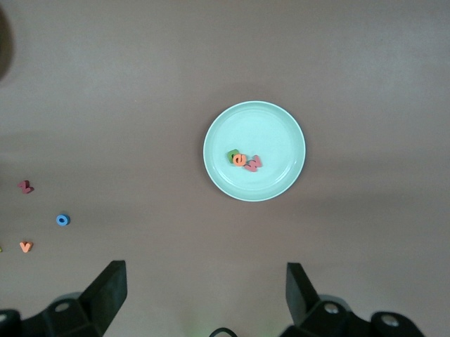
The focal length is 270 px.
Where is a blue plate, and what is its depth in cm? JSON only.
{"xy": [258, 128], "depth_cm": 53.5}
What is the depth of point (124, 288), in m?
0.15
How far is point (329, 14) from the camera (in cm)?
49.0
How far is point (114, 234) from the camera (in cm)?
60.2
